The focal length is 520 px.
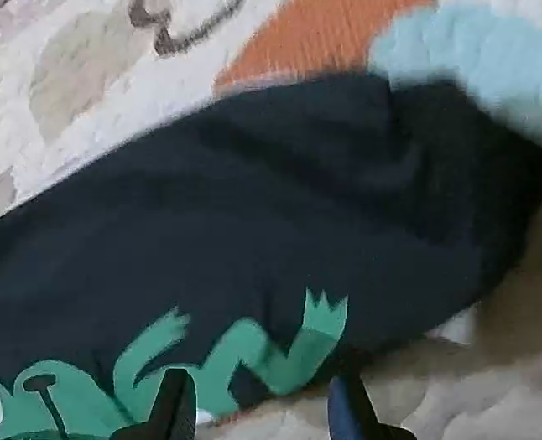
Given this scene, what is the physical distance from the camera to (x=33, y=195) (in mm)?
279

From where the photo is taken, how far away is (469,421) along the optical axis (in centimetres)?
12.8

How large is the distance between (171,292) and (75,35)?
259mm

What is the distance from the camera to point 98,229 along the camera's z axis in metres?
0.222

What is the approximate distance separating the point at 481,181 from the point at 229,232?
3.53 inches

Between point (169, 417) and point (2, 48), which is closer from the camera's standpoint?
point (169, 417)

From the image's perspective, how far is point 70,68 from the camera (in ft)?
1.082

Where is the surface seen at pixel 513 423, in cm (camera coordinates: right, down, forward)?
(6.7, 5.5, 12.2)

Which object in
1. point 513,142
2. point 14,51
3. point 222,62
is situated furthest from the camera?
point 14,51

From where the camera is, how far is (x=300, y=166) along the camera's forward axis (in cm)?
17.7

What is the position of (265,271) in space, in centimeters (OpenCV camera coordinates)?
(-0.2, 1.7, 16.9)

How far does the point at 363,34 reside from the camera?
208mm

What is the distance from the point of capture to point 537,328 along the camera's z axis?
0.431 feet

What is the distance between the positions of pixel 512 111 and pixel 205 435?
0.153 metres

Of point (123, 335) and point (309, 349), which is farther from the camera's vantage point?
point (123, 335)

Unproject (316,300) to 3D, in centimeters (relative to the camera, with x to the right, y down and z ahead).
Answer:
(1.4, 2.4, 15.5)

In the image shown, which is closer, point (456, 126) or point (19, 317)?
point (456, 126)

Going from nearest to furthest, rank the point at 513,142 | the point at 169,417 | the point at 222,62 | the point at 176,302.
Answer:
the point at 169,417
the point at 513,142
the point at 176,302
the point at 222,62

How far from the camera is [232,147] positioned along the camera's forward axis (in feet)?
0.651

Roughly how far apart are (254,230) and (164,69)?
5.40 inches

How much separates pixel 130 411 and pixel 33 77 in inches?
11.36

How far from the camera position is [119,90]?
28.4 centimetres

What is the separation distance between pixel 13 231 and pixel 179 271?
121 mm
